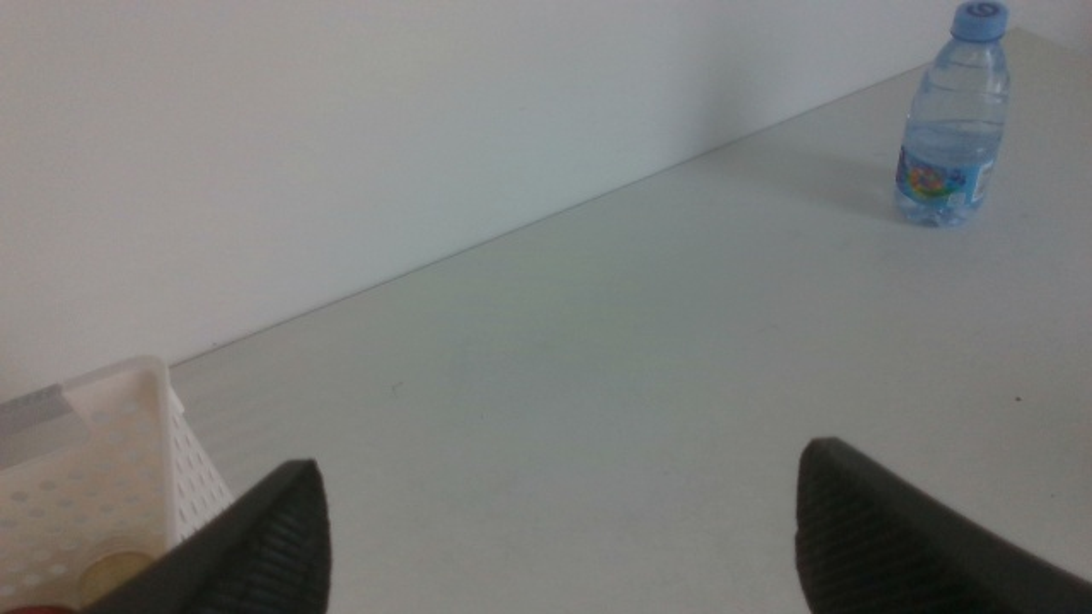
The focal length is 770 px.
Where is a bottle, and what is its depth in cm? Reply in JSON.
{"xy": [954, 120], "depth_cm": 54.4}
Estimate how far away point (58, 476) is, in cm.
43.7
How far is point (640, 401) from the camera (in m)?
0.526
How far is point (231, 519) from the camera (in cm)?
9.4
